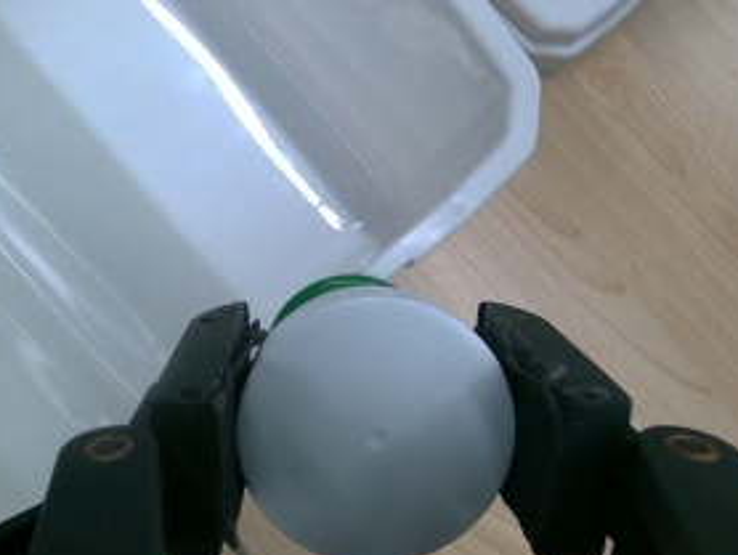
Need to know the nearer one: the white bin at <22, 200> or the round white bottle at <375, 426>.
round white bottle
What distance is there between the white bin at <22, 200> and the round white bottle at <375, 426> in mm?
231
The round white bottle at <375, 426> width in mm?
40
